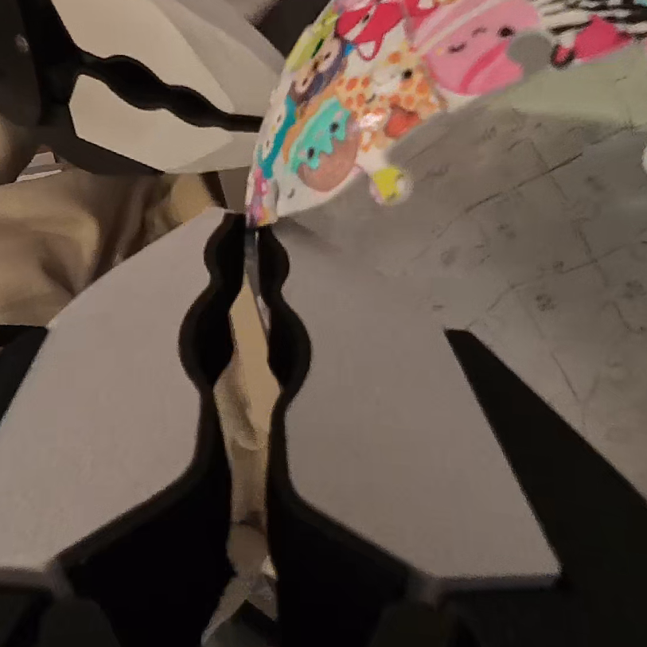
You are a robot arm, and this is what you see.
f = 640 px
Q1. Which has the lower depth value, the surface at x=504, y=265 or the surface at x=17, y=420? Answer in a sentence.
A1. Comparing the surface at x=504, y=265 with the surface at x=17, y=420, the nearer to the camera is the surface at x=17, y=420.

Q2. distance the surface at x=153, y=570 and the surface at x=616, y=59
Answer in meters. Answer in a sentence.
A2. The Euclidean distance from the surface at x=153, y=570 to the surface at x=616, y=59 measures 0.081 m.

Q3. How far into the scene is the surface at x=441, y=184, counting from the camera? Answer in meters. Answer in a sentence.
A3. As far as I can tell, the surface at x=441, y=184 is 0.093 m from the camera.

